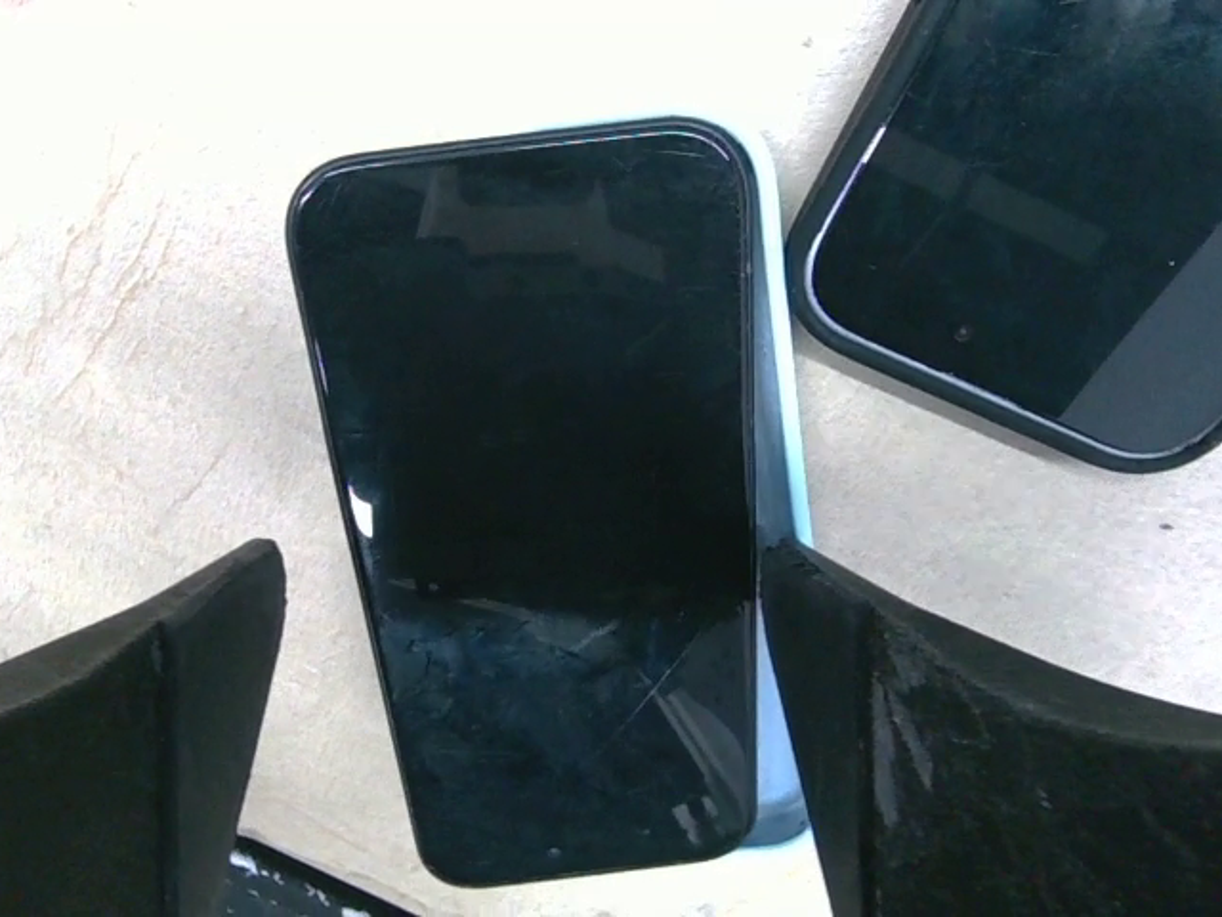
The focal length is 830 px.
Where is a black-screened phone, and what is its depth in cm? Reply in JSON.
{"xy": [550, 480], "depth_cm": 14.4}
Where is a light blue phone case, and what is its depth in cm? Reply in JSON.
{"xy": [783, 480], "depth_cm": 15.1}
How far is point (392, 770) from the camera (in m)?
0.200
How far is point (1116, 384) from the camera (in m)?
0.127
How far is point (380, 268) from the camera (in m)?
0.132
